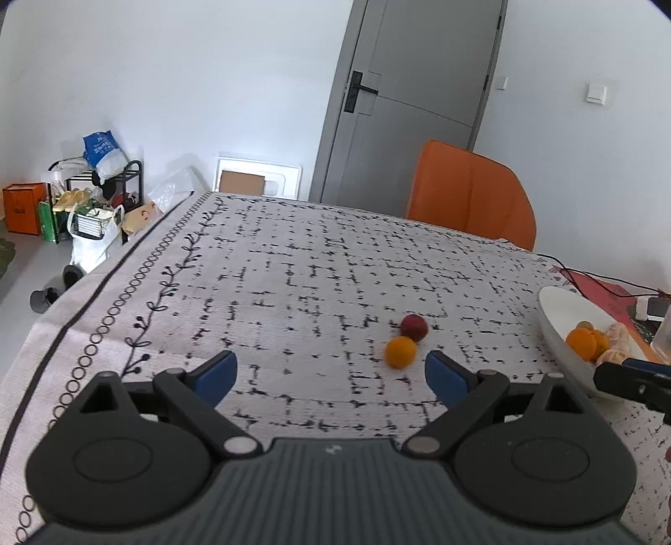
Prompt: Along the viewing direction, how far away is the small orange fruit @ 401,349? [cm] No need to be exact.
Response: 22 centimeters

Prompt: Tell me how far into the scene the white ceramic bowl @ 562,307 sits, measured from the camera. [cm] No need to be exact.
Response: 34 centimeters

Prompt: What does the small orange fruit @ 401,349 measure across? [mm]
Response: 24 millimeters

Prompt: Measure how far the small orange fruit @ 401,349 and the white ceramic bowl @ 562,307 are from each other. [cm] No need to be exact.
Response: 28 centimeters

